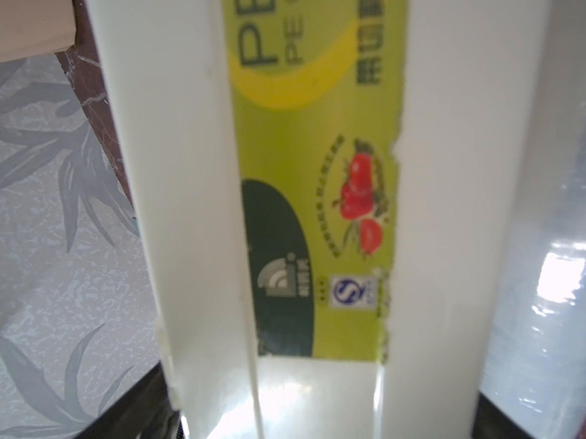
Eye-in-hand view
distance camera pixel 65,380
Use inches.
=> approximately 19.3 in
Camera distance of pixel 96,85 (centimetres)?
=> approximately 36.5 cm
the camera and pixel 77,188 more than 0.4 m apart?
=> yep
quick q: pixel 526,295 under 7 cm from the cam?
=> nope
